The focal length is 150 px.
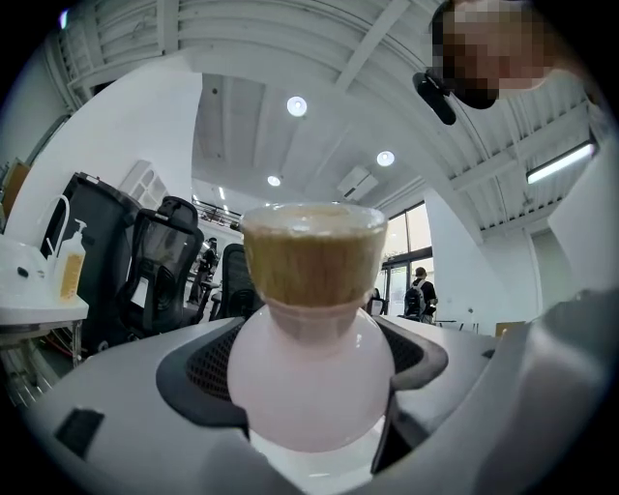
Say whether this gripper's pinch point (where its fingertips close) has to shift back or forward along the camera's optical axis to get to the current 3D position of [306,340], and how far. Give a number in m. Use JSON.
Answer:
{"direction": "back", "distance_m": 0.042}

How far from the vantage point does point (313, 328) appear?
66 mm

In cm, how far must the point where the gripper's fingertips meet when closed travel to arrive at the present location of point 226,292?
82.5

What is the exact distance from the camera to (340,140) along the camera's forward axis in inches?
149.00

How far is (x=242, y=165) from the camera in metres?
5.082

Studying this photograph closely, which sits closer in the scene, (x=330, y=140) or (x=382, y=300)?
(x=382, y=300)

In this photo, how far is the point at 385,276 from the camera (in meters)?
4.697

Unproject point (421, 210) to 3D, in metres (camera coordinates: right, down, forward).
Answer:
(3.607, -1.214, 3.981)

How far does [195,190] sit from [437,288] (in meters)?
9.347

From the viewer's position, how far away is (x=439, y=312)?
2.501 m

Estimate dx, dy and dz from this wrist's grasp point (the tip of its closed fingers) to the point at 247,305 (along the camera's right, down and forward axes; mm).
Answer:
(-373, 291, 686)

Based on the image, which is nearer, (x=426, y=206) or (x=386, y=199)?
(x=426, y=206)

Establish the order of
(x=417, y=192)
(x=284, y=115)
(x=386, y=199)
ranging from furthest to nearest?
(x=386, y=199) → (x=417, y=192) → (x=284, y=115)

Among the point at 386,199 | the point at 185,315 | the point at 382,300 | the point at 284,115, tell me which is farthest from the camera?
the point at 386,199

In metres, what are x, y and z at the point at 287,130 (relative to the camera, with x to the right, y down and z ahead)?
(-0.662, -3.665, 3.811)

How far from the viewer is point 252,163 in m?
5.008

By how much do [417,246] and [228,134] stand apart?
718.4cm

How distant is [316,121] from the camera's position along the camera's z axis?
135.01 inches

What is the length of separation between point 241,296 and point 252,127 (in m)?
5.281

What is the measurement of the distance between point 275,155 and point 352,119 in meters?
4.440

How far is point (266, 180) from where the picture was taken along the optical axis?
5544mm

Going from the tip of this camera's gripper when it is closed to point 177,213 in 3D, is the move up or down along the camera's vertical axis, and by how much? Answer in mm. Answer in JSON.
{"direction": "up", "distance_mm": 253}

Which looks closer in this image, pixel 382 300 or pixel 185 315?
pixel 185 315

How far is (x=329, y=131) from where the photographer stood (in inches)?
143.74

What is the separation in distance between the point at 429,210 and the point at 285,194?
5274mm

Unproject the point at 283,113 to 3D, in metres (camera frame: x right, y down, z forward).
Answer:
(-0.728, -3.888, 3.329)

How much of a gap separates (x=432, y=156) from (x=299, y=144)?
4157 millimetres
